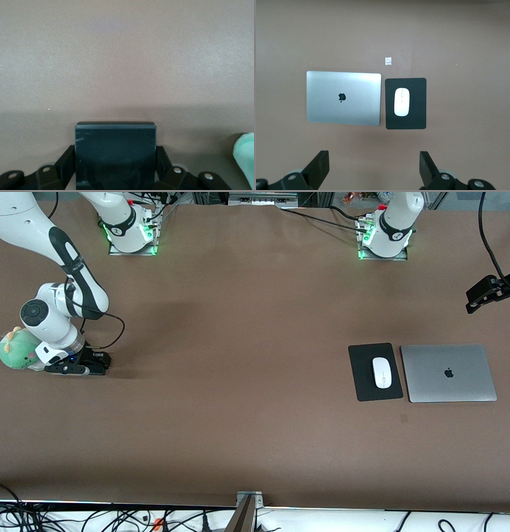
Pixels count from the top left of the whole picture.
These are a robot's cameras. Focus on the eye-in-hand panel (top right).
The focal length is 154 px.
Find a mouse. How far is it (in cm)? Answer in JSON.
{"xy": [402, 102], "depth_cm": 61.9}
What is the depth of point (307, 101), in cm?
63.7
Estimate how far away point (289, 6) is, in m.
0.611
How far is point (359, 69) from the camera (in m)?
0.617
